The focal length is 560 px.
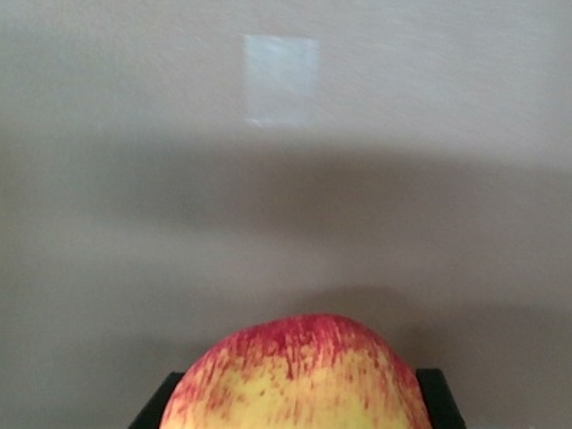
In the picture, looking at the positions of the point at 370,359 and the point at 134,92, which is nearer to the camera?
the point at 370,359

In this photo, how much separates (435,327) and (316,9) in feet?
0.390

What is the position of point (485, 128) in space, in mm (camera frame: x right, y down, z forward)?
(68, -29, 183)

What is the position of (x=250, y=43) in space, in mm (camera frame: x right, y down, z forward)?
(-12, -58, 187)

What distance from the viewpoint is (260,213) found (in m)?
0.197

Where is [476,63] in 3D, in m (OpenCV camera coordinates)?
(0.064, -0.051, 0.180)

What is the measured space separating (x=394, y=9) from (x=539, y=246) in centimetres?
9.6

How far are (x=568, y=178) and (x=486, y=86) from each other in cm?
4.3

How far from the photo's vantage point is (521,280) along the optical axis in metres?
0.192

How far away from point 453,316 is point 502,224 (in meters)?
0.037

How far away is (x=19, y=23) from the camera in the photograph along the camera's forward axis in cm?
19.4

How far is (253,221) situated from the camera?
0.649ft

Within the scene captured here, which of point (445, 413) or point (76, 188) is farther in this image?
point (76, 188)

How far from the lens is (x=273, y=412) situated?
4.48 inches

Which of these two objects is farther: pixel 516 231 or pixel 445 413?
pixel 516 231

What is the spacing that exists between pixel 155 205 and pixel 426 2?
11.6cm

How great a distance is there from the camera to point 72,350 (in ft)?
0.705

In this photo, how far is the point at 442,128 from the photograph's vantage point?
185 millimetres

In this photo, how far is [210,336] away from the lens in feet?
0.681

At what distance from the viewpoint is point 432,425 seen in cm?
12.7

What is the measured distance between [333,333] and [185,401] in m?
0.038
